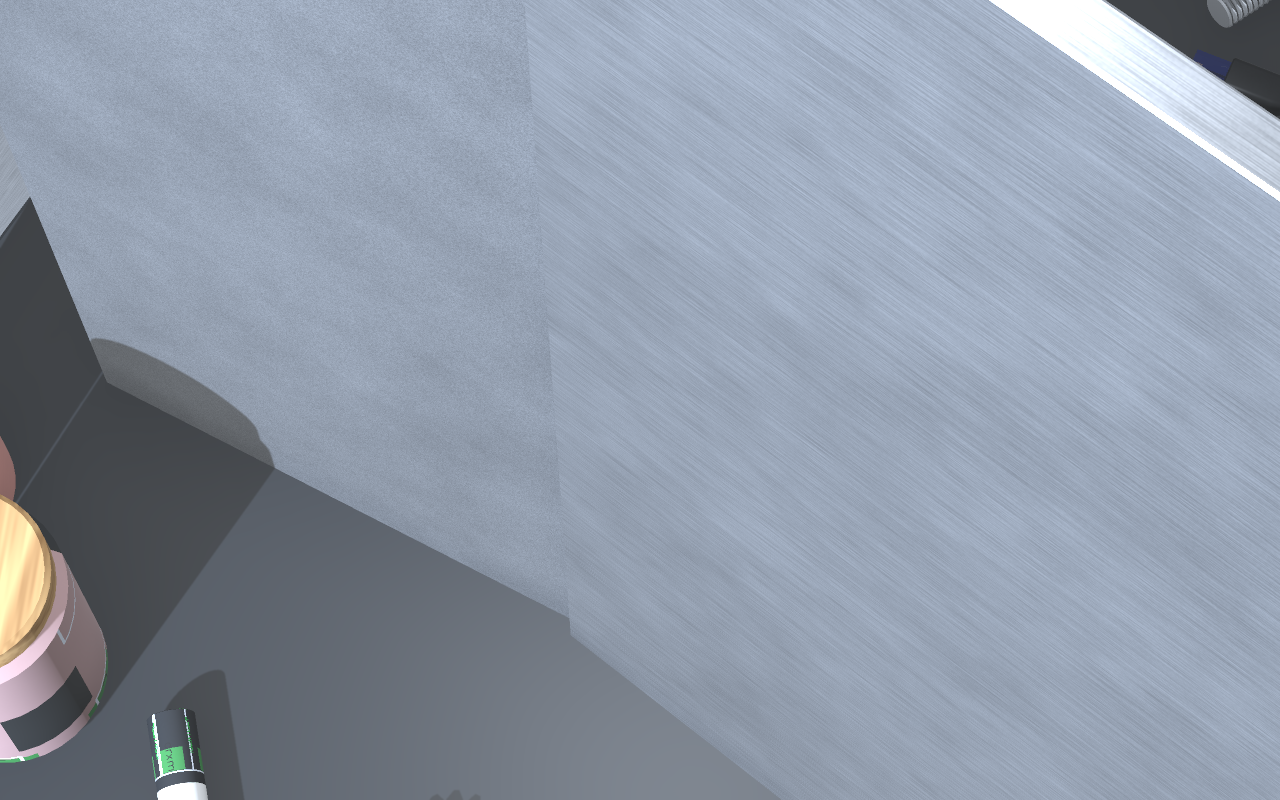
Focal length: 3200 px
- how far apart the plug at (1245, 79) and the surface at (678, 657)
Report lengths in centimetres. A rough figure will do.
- Estimated: 36 centimeters.
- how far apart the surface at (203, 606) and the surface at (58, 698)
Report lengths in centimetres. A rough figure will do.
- Estimated: 8 centimeters.
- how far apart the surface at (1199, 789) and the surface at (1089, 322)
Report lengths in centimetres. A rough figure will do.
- Estimated: 23 centimeters.
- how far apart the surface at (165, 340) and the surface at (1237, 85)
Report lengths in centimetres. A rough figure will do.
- Estimated: 45 centimeters.
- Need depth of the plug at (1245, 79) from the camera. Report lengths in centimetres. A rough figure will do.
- About 130 centimeters.
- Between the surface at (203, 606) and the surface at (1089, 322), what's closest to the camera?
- The surface at (1089, 322) is closer to the camera.
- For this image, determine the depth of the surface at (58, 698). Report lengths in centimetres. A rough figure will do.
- Approximately 117 centimeters.
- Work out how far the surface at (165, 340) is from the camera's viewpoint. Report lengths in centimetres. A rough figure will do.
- The surface at (165, 340) sits about 118 centimeters away.
